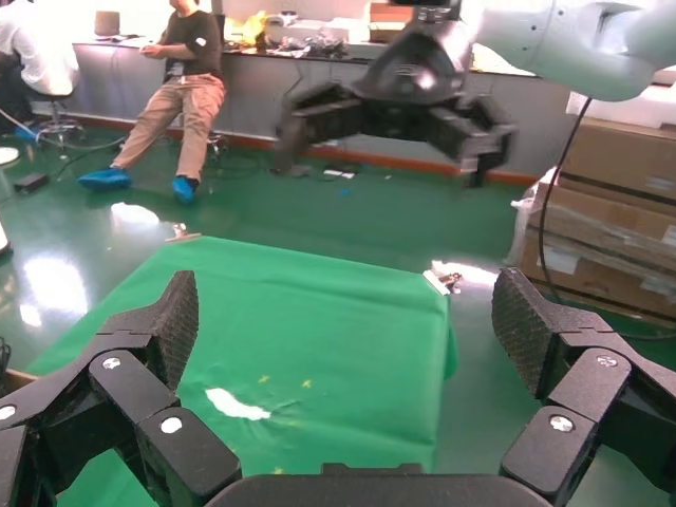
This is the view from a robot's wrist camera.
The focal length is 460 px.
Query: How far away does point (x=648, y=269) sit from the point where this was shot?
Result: Looks like 70.5in.
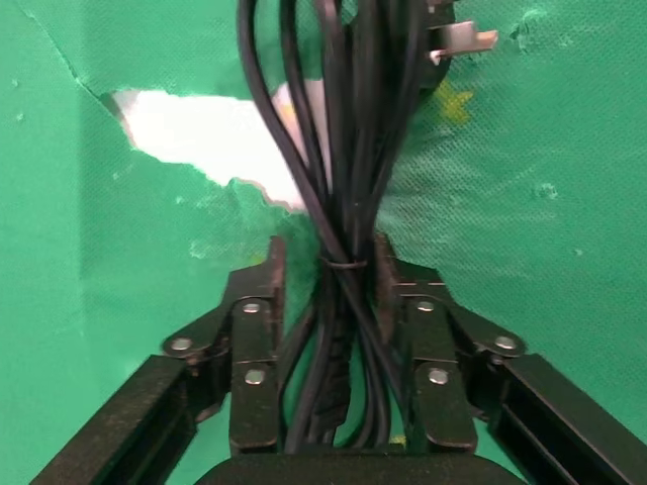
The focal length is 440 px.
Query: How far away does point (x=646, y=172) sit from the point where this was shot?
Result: Looks like 5.9in.
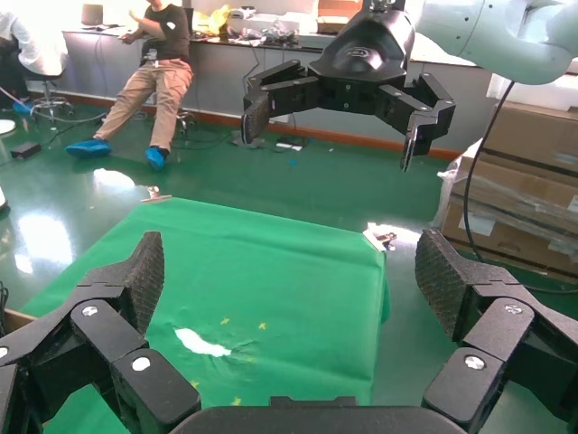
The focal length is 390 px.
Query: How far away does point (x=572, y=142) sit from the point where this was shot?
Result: Looks like 64.5in.
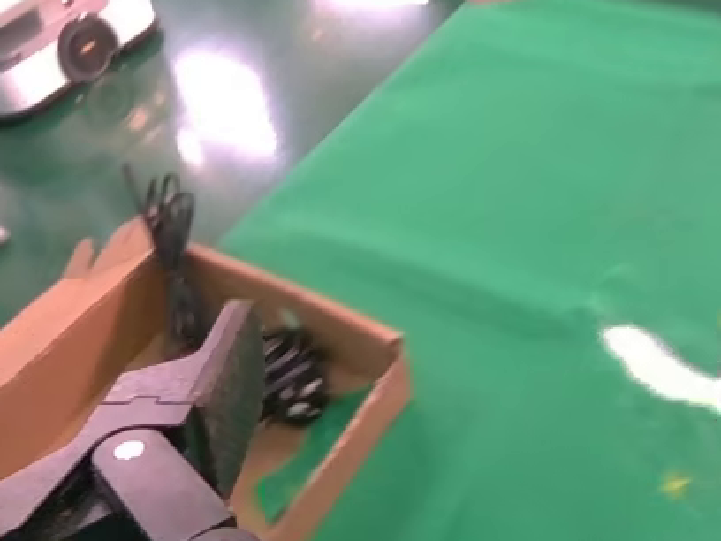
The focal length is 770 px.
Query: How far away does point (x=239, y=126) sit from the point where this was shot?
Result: Looks like 77.3in.
